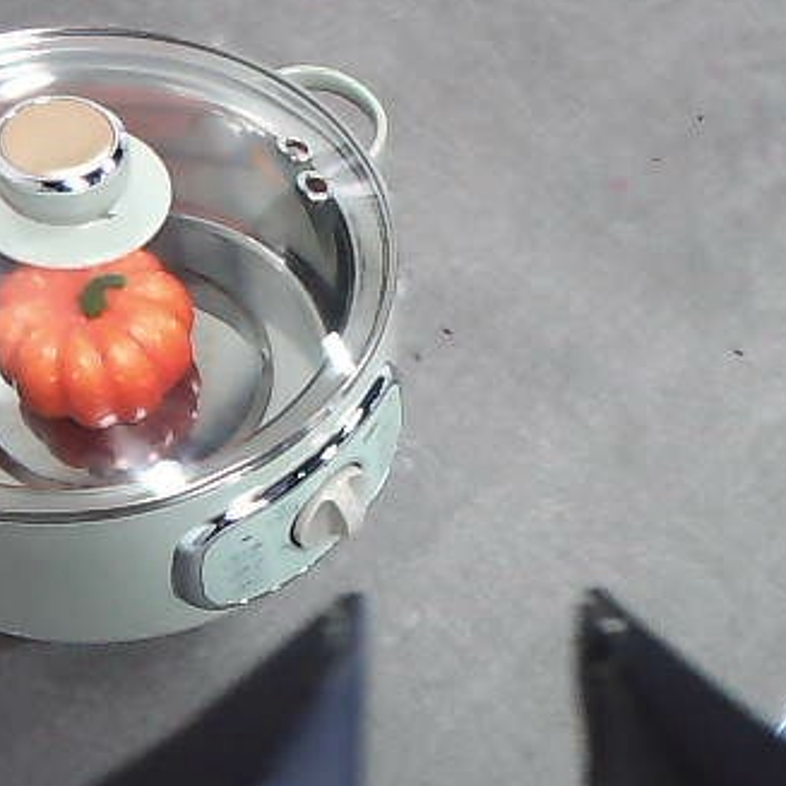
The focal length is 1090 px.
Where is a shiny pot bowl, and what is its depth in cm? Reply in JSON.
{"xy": [39, 527], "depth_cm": 37.0}
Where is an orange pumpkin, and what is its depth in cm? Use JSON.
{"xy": [94, 344], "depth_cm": 43.6}
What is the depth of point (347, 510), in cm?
44.9
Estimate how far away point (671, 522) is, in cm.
54.9
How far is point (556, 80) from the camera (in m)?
0.71
